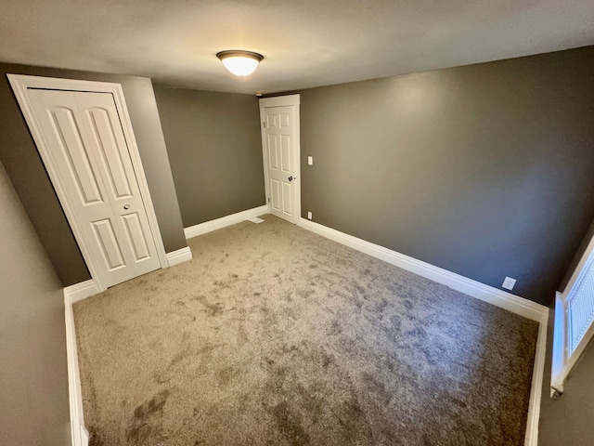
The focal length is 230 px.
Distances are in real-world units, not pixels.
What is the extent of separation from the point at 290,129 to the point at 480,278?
321cm

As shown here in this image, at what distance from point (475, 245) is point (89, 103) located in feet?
13.4

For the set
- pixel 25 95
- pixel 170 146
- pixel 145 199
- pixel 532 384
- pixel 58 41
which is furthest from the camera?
pixel 170 146

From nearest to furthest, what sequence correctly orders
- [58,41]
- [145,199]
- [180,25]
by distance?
[180,25]
[58,41]
[145,199]

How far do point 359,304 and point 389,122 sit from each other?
2087mm

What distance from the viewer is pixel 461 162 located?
2.26m

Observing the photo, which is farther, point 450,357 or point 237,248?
point 237,248

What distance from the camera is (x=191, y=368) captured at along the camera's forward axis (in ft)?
5.88

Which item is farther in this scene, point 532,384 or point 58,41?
point 532,384

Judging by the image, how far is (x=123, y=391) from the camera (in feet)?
5.38

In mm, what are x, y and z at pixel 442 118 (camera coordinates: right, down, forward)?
(1444, -1038, 2275)

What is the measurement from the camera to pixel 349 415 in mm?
1486

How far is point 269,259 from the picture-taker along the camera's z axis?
322cm

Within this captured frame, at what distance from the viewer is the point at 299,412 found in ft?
4.95

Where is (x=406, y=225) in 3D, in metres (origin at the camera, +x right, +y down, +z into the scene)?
(1.36, 0.03, 2.86)

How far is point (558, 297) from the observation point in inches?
74.6

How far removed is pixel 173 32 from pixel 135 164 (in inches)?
70.9

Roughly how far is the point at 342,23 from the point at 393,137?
5.91ft

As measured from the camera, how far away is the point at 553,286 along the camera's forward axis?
6.59ft

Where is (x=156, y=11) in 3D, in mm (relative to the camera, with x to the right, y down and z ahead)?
(-606, -910, 987)

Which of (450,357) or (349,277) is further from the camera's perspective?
(349,277)

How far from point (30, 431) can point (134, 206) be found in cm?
221

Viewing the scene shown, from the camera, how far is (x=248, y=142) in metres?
4.14
